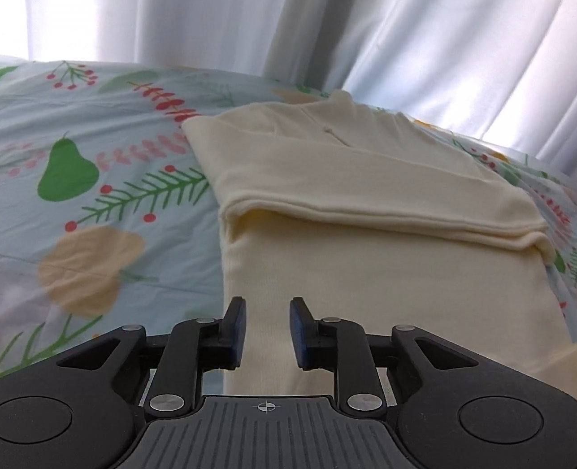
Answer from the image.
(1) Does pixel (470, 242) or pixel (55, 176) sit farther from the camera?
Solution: pixel (470, 242)
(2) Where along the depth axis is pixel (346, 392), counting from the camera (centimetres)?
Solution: roughly 6.6cm
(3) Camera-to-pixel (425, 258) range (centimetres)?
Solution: roughly 28.6cm
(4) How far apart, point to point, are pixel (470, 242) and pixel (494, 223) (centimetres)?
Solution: roughly 5.4cm
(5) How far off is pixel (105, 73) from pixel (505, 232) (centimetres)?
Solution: roughly 53.7cm
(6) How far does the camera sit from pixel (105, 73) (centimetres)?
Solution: roughly 35.4cm
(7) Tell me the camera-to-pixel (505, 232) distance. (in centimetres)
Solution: roughly 33.7cm
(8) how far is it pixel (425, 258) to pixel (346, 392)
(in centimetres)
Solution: roughly 24.6cm
